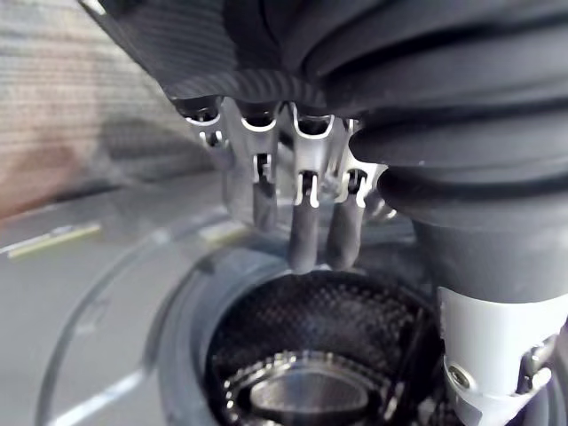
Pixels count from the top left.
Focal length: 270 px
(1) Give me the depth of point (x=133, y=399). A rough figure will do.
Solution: 17 centimetres from the camera.
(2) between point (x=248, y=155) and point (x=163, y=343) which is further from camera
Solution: Point (x=163, y=343), by depth.
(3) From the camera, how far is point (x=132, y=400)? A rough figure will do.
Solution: Roughly 17 centimetres.
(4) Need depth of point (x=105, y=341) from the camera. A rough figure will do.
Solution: I'd estimate 20 centimetres.
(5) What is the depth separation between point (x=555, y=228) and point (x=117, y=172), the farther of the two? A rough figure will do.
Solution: Point (x=117, y=172) is 41 centimetres farther back.
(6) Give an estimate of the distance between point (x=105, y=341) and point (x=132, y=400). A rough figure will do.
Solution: I'd say 6 centimetres.
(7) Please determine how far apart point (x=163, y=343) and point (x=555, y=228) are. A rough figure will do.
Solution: Straight line: 23 centimetres.
